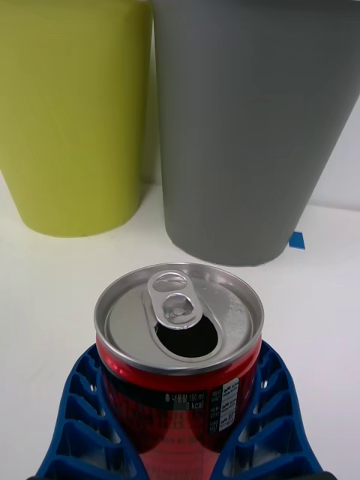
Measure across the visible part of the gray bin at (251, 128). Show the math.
Real size ≈ 16.2 cm
Edges: (160, 133), (340, 133)
Apparent size = 340 − 160 = 180 px
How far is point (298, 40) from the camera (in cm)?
18.2
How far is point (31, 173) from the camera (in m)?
0.297
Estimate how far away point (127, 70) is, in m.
0.265
